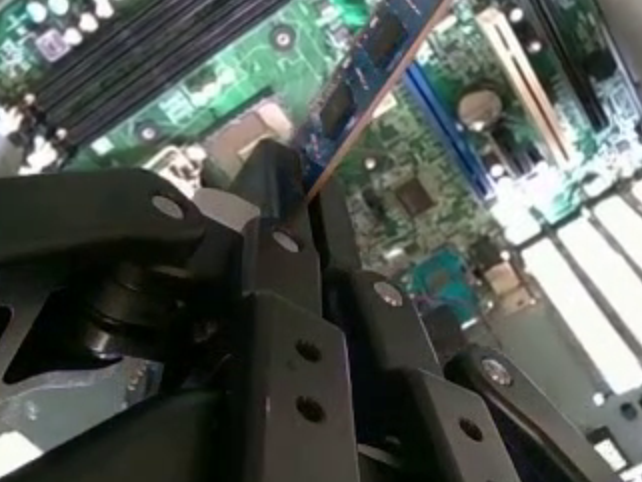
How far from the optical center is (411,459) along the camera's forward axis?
91 millimetres

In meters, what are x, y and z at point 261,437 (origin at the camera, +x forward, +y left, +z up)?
(0.075, 0.006, -0.018)

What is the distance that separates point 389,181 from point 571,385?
0.12 metres

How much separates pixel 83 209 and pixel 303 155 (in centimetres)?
6.5

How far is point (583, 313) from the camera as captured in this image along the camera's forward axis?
369mm

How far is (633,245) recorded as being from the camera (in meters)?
0.38

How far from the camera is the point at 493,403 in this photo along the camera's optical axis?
11.2 cm

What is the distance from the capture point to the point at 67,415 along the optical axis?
28.4cm

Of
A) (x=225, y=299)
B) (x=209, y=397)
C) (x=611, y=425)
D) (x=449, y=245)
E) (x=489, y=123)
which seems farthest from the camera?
(x=449, y=245)

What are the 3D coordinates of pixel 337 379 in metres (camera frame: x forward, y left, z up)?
(0.090, -0.002, -0.016)

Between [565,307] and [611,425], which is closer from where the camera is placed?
[611,425]

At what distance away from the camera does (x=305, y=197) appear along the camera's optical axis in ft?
0.47

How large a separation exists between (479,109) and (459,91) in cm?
1.2

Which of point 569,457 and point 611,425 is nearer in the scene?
point 569,457

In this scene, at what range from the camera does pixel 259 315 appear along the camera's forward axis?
95mm

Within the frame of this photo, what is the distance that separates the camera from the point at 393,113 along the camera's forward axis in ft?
1.21

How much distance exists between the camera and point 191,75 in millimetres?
345

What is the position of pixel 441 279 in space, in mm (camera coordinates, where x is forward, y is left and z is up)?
(411, -61, -19)

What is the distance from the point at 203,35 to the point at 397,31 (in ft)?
0.66

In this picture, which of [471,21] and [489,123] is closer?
[471,21]

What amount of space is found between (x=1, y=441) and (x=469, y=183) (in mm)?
245

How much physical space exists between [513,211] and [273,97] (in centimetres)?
13.9

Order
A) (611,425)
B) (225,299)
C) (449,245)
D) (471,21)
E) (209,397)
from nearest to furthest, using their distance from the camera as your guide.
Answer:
(209,397)
(225,299)
(611,425)
(471,21)
(449,245)
